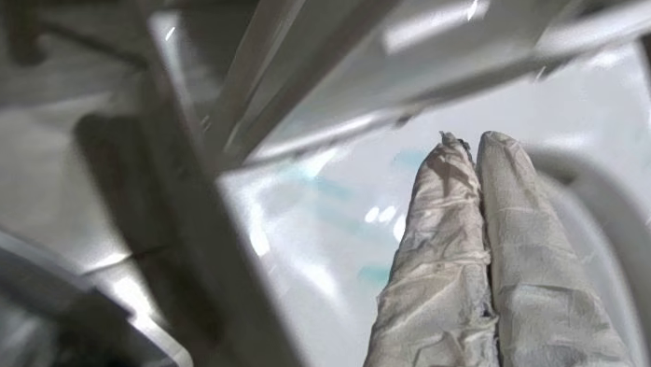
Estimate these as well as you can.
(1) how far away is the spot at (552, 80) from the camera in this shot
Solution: Close to 50.2 cm.
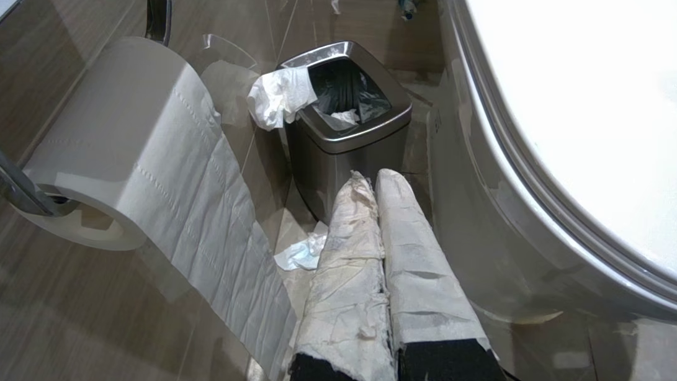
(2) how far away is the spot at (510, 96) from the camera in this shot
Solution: Close to 44.5 cm.
